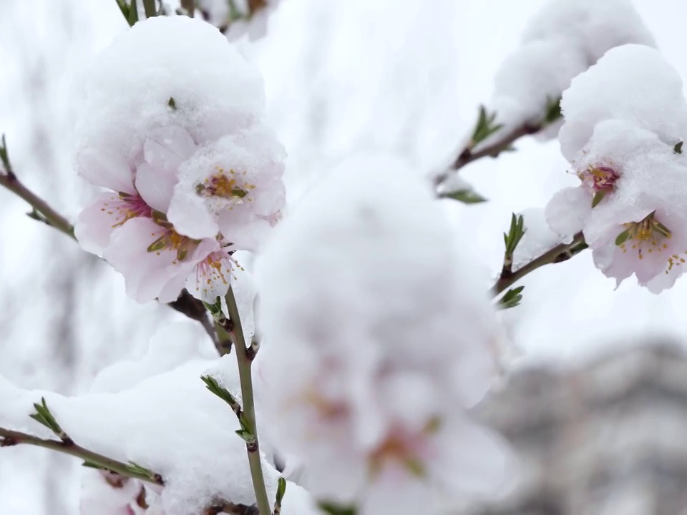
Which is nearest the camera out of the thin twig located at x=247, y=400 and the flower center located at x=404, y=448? flower center
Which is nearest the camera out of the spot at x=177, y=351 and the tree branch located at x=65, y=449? tree branch located at x=65, y=449
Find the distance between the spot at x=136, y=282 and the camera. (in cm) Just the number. 29.3
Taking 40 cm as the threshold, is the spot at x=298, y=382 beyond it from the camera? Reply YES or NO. NO.
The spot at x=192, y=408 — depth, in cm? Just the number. 35.3
